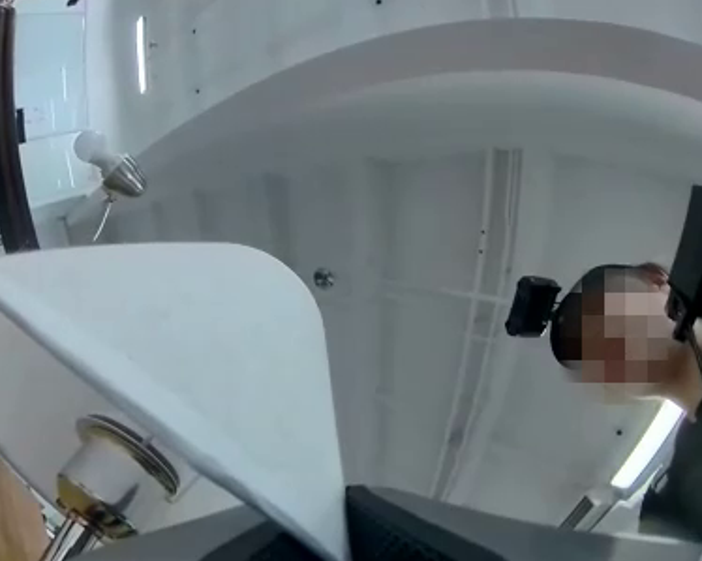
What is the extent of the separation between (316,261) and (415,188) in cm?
141.9

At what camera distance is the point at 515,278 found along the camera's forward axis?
209.8cm

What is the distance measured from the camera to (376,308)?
10.005ft

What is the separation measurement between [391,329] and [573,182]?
2.09 m

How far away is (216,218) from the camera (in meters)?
4.00

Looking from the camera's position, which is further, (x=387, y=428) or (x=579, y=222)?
(x=387, y=428)

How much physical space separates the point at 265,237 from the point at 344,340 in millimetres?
1686

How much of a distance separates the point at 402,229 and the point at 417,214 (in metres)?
0.20

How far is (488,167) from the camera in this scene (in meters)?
2.03

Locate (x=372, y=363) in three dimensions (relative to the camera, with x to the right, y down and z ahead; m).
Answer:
(0.266, 0.975, 3.274)

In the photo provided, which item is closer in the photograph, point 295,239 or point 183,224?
point 295,239

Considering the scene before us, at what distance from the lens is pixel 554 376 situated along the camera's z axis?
2.09 metres

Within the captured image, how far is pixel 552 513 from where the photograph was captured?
2.16 metres

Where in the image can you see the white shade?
(143, 342)

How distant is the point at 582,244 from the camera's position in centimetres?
182.1

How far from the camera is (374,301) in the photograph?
119.54 inches

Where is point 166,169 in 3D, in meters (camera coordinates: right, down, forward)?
(-1.668, -1.103, 2.361)
